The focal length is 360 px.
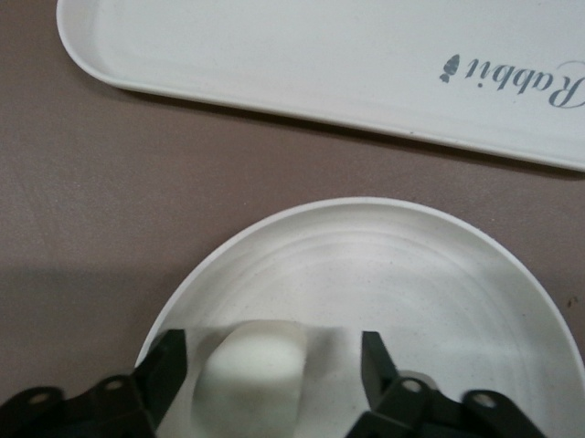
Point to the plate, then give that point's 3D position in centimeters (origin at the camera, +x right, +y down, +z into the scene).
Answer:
[411, 274], at (5.4, 2.4, 16.3)

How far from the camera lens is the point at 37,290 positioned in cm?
16.3

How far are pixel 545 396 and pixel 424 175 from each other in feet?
0.37

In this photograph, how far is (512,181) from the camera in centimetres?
18.2

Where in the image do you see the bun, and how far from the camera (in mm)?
[251, 365], 138 mm

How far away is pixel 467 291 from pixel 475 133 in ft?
0.27

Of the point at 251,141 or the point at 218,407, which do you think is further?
the point at 251,141

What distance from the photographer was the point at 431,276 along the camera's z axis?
0.16 metres

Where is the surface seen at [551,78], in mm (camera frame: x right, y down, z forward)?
(135, -76, 185)

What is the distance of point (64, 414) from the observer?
0.10 m

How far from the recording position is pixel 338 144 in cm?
17.7

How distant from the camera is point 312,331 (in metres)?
0.16

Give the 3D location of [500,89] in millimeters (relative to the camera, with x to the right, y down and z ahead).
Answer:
(107, -69, 183)

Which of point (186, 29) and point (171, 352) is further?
point (186, 29)

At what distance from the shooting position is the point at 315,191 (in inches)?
6.89

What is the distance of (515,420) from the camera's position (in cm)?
9.3

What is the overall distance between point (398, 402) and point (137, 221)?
0.14 meters

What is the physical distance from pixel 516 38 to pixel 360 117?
95 mm

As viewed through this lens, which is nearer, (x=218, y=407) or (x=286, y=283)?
(x=218, y=407)
